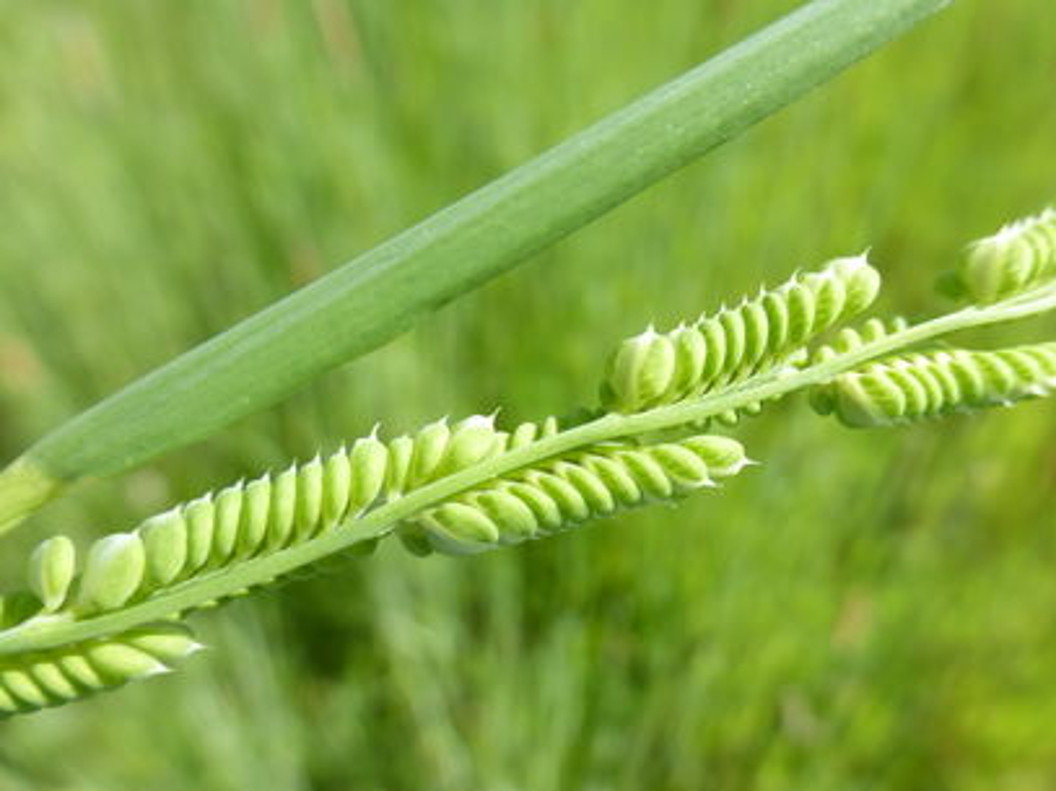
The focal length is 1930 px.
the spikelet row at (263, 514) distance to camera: 81 millimetres
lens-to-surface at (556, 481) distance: 83 millimetres
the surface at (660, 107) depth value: 80 millimetres
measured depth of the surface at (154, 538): 80 millimetres
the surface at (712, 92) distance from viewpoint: 81 millimetres
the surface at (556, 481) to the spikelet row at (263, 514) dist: 12 millimetres
